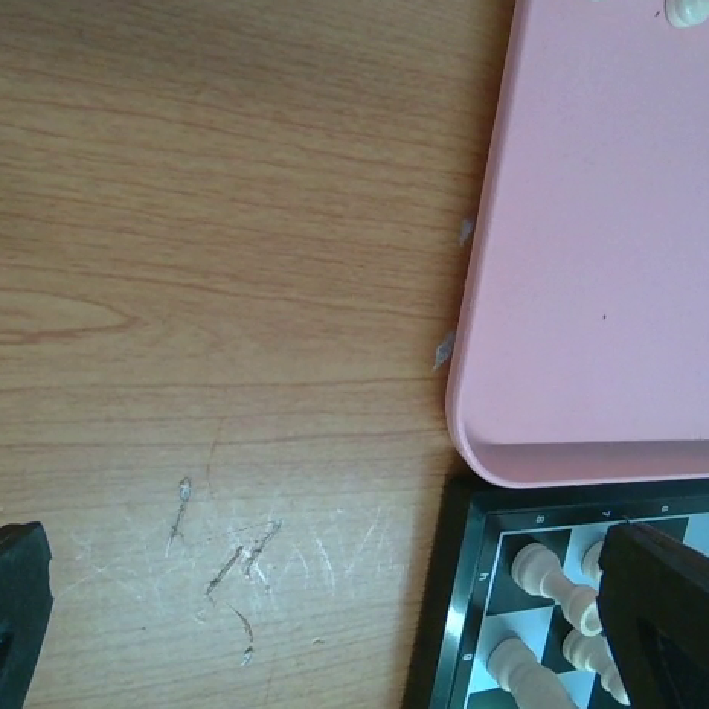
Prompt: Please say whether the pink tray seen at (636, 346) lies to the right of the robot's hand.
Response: yep

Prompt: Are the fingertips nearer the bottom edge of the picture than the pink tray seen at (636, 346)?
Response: Yep.

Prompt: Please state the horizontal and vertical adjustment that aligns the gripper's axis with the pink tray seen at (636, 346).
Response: It's 118 mm to the right and 23 mm down in the gripper's frame.

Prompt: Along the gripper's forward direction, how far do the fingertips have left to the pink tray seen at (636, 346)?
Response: Around 133 mm to go.

